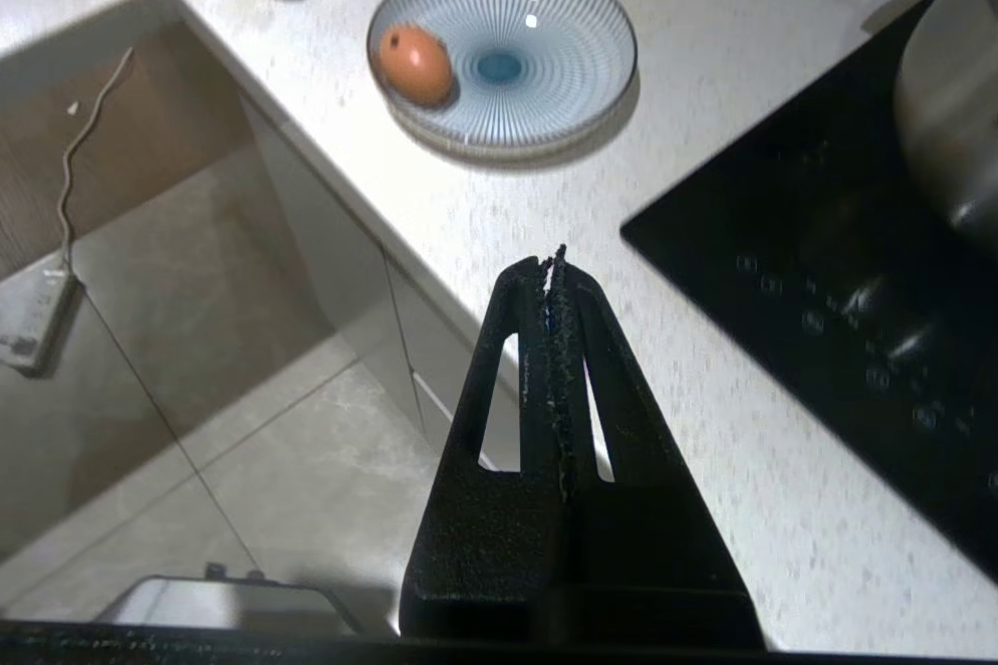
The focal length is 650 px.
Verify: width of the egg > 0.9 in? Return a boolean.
true
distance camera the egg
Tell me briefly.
16.0 in.
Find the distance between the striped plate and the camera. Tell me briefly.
Roughly 18.4 in.
